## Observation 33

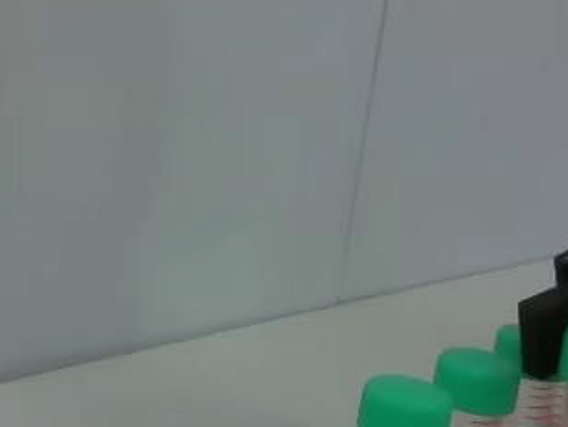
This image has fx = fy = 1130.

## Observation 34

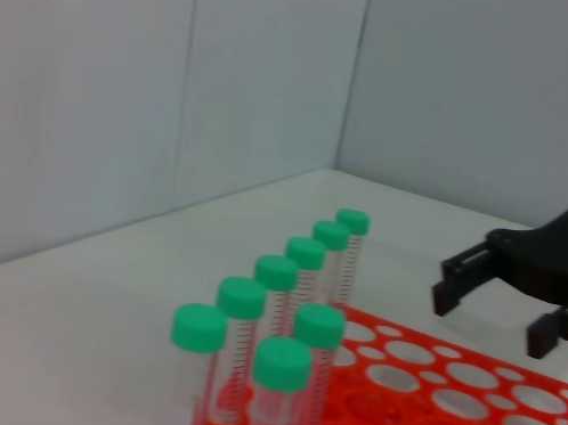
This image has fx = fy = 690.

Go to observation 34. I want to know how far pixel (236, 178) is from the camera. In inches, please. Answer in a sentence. The camera is separated from pixel (236, 178) by 31.7 inches.
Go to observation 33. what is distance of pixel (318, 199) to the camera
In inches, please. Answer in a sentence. The camera sees pixel (318, 199) at a depth of 27.0 inches.
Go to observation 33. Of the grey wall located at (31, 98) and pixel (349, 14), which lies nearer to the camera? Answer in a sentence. For the grey wall located at (31, 98) versus pixel (349, 14), closer to the camera is the grey wall located at (31, 98).
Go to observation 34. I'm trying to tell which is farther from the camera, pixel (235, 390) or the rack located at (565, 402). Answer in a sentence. Between pixel (235, 390) and the rack located at (565, 402), the object deeper in the scene is the rack located at (565, 402).
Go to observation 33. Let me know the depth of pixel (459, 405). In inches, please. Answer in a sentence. The distance between the lens and pixel (459, 405) is 11.6 inches.
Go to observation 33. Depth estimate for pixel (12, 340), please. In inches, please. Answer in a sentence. Pixel (12, 340) sits 21.0 inches from the camera.
